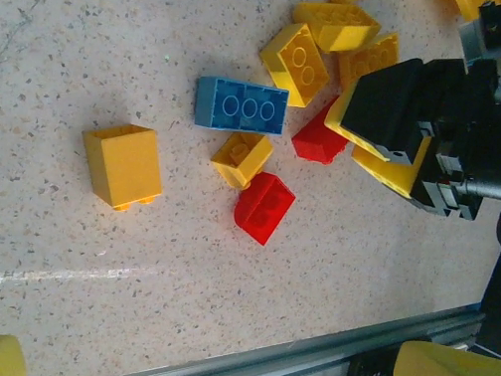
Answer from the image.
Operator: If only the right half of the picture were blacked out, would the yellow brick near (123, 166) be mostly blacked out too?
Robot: no
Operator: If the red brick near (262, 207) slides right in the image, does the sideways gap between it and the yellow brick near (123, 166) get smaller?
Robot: no
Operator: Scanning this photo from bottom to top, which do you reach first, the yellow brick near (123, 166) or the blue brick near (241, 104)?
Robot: the yellow brick
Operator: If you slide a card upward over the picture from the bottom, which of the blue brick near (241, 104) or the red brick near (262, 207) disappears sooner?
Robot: the red brick
